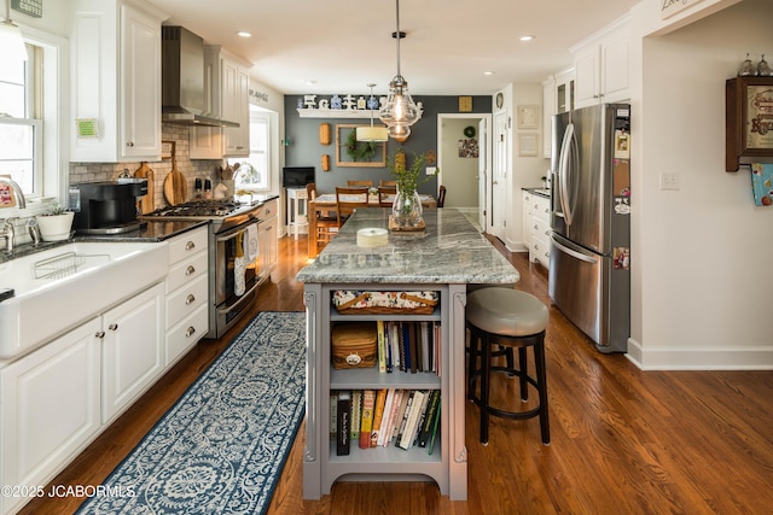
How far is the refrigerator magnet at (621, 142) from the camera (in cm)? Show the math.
Opposite edges: (622, 130), (621, 159)
True span ≈ 19.5 cm
Apparent span = √((622 − 621)² + (159 − 130)²) = 29 px
Focal length ≈ 510 px
Depth = focal length × true span ÷ apparent span = 510 × 19.5 ÷ 29 = 342.9 cm
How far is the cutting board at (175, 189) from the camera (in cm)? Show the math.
Opposite edges: (175, 167), (175, 206)
True span ≈ 34.4 cm
Apparent span = 206 − 167 = 39 px
Depth = focal length × true span ÷ apparent span = 510 × 34.4 ÷ 39 = 449.8 cm
